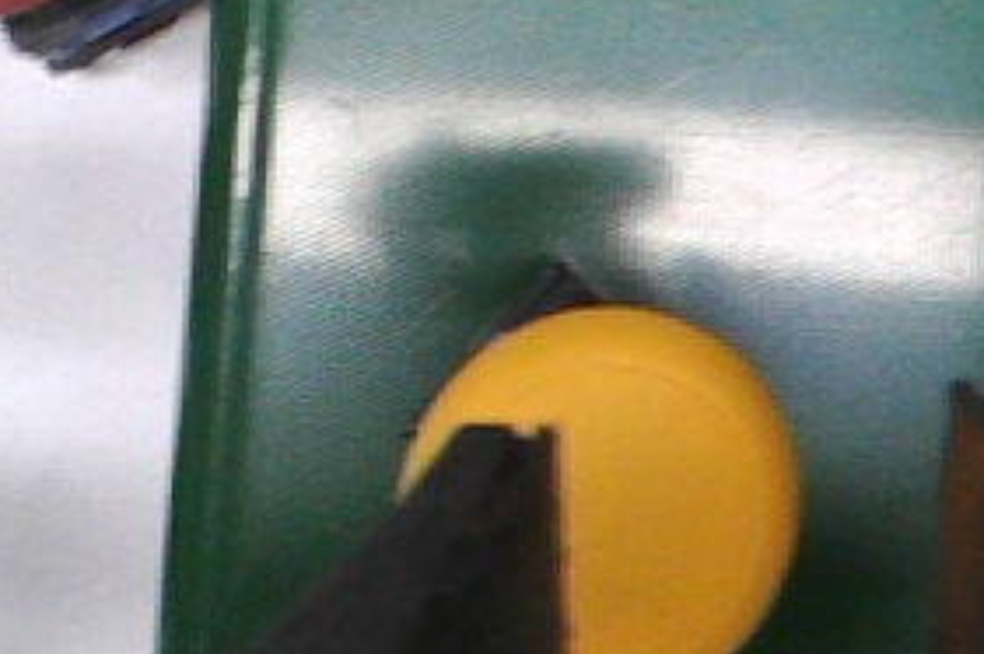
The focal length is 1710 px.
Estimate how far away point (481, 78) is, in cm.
23.7
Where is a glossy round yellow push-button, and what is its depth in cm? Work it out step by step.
Position in the image: (677, 452)
Endpoints: (506, 336), (744, 643)
Span in pixels = sqrt((744 - 506)^2 + (643 - 336)^2) = 388 px
True span ≈ 3.9 cm
Distance = focal length * true span / span in pixels = 1710 * 3.9 / 388 = 17.2 cm
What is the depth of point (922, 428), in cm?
24.2
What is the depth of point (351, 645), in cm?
8.7
